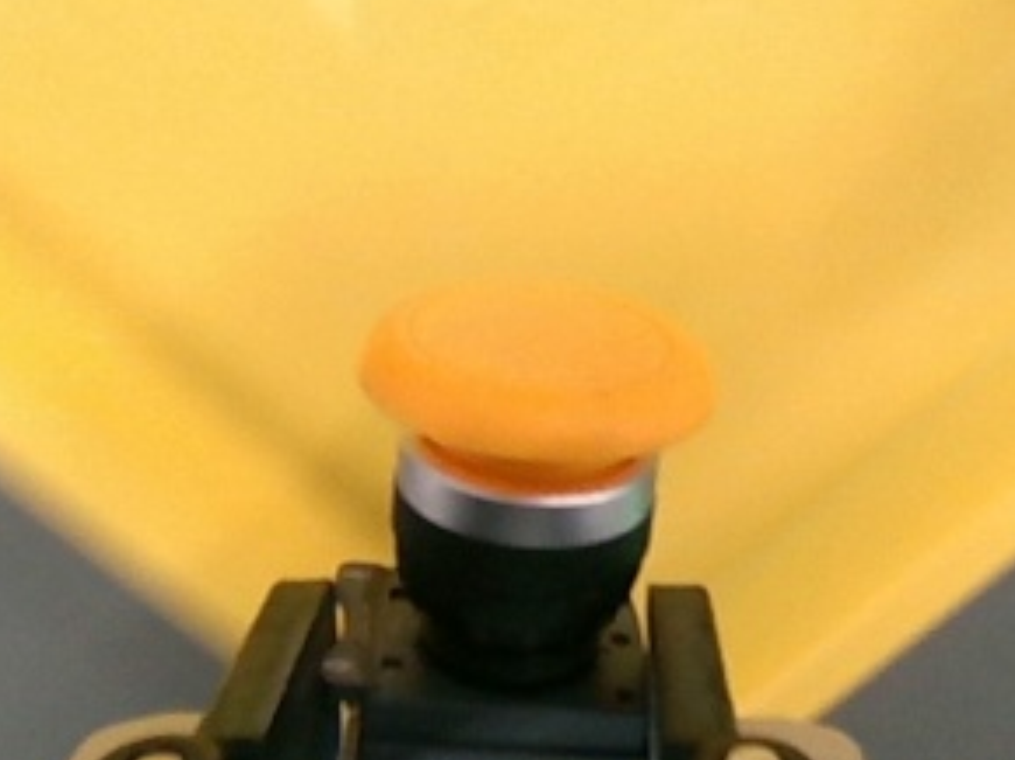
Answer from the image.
In reality, the orange-yellow-capped button at (544,387) is 38mm wide.
Judging by eye, the orange-yellow-capped button at (544,387) is 144mm from the camera.
